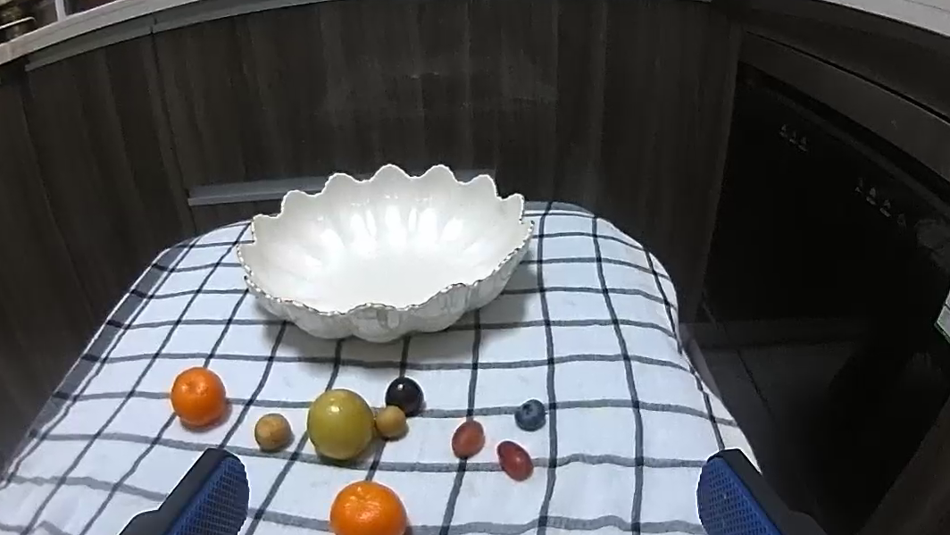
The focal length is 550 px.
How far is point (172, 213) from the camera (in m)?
0.952
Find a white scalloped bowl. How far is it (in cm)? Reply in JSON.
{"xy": [388, 256], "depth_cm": 58.7}
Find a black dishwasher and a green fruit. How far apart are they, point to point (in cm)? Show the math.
Black dishwasher: at (865, 232), depth ≈ 48.8 cm
Green fruit: at (339, 417), depth ≈ 34.7 cm
Gap across the image ≈ 53.5 cm
Depth gap = 48.8 - 34.7 = 14.1 cm
Total distance = sqrt(gap across the image^2 + depth gap^2) = sqrt(53.5^2 + 14.1^2) = 55.3 cm
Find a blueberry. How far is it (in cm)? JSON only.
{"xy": [533, 413], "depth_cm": 37.3}
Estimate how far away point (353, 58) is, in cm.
80.5
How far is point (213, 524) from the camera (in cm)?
8.8
